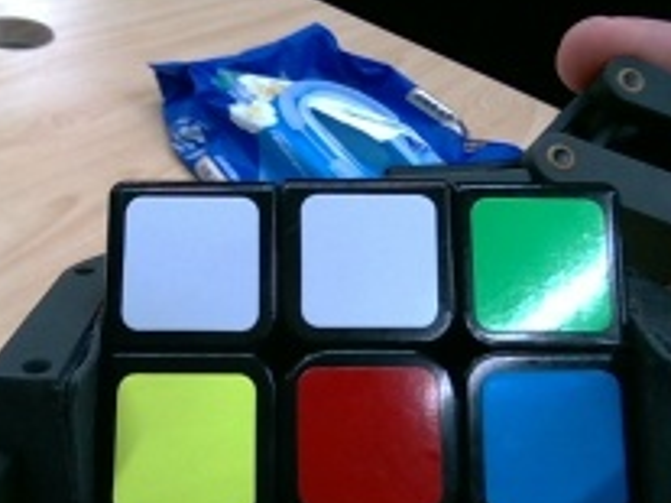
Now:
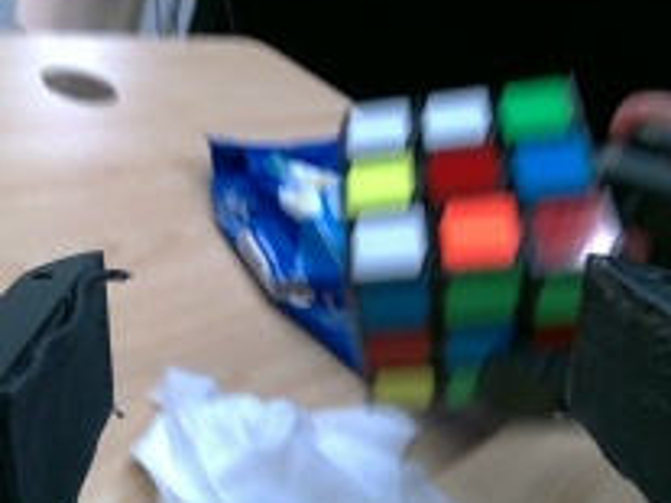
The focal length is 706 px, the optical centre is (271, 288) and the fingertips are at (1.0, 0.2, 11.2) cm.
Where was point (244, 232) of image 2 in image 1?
[201, 154]
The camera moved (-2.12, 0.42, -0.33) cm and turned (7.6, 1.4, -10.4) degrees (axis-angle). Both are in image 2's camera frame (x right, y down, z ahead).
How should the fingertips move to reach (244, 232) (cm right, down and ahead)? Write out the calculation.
Match in image 1: (201, 154)
Lens distortion: small
Corrected for the turn = (201, 154) rotated by (-7.6, -1.4, 10.4) degrees = (202, 237)
Disparity in x = 202 − 244 = -42 px
Pixels from centre = 202 − 271 = -69 px
Depth = (focal length × move right − pixels from centre × move ahead) / disparity = (706 × (-2.12) − (-69) × (-0.33)) / (-42) = (-1496.72 − 22.77) / (-42) = -1519.49 / (-42) = 36.2 cm
Right of the camera = (x − centre x) × depth / focal length = (244 − 271) × 36.2 / 706 = -1.4 cm
Down from the camera = (y − centre y) × depth / focal length = (232 − 288) × 36.2 / 706 = -2.9 cm
Offset = (right, down, depth) − fingertips = (-1.4, -2.9, 36.2) − (1.0, 0.2, 11.2) = (-2.4, -3.1, 25.0) cm
If I closed now, would that point be between the fingertips? no
